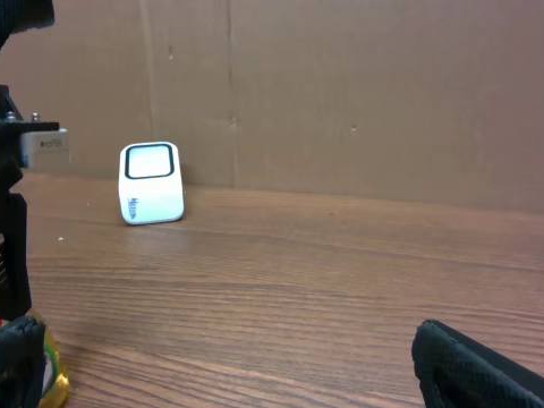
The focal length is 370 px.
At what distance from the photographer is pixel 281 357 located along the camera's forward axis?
32.0 cm

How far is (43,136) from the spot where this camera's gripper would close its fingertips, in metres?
0.207

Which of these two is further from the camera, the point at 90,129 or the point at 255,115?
the point at 90,129

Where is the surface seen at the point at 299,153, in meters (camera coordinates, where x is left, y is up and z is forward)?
(-0.044, 0.083, 0.611)

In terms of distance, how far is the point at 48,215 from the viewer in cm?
54.0

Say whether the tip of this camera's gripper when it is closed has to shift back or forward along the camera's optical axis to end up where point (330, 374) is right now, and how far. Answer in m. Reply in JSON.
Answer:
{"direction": "forward", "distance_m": 0.212}

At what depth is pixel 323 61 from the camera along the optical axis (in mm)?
548

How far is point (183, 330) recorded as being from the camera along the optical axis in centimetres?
34.2

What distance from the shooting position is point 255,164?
2.071 feet

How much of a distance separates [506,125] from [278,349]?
1.504ft

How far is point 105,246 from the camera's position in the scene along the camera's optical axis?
0.468 m

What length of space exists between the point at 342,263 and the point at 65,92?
566 millimetres

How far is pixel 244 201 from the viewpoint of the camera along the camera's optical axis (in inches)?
23.86

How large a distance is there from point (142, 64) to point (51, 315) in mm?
420

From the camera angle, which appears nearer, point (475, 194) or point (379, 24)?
point (379, 24)

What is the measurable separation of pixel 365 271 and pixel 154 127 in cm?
42.7

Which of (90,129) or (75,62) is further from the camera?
(90,129)

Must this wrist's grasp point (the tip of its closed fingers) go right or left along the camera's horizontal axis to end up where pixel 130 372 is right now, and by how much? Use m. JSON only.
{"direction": "left", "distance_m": 0.109}

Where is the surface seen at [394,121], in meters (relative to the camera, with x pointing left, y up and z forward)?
(-0.182, 0.123, 0.568)

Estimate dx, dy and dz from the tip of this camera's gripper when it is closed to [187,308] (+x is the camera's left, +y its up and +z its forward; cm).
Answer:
(7.8, -7.3, 27.5)

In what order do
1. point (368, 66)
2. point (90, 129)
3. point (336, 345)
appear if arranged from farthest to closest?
point (90, 129), point (368, 66), point (336, 345)

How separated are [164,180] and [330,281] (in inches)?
10.53

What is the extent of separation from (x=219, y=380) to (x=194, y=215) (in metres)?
0.295

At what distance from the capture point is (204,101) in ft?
1.968

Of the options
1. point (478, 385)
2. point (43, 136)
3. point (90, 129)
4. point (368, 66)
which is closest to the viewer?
point (478, 385)

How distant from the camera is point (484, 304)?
0.393m

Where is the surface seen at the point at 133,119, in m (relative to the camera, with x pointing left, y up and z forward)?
(0.247, 0.150, 0.633)
